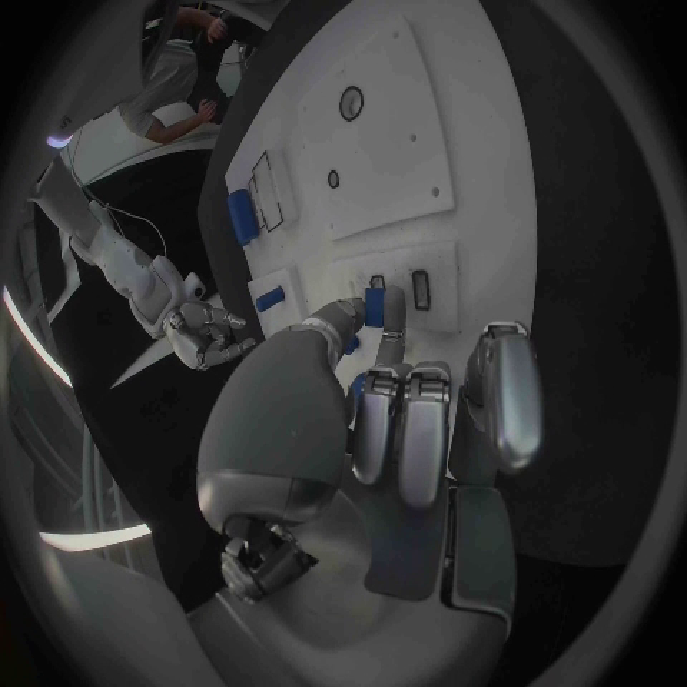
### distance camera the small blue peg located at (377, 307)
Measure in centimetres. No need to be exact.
13cm

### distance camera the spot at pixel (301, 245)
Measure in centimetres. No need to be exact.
19cm

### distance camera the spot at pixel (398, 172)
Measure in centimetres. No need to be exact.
10cm

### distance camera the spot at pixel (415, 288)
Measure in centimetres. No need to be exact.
13cm

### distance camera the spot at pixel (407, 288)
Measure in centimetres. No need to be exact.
13cm

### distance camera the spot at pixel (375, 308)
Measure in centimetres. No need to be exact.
13cm

